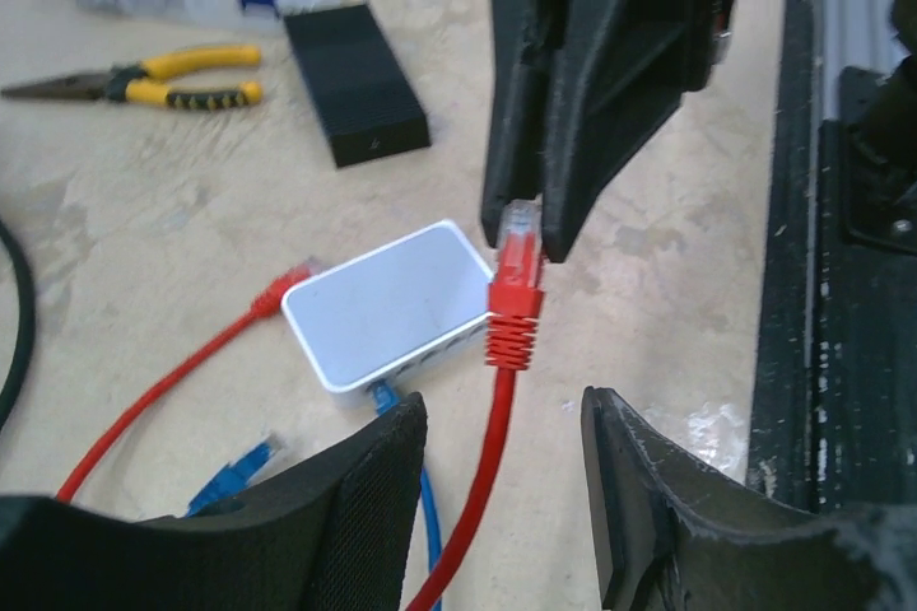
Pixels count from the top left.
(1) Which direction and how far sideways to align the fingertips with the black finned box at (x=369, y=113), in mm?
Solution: 103 left
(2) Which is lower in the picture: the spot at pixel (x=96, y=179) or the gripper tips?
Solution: the gripper tips
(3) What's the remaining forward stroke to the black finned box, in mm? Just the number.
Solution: 250
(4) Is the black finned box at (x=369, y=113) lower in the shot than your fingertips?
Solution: no
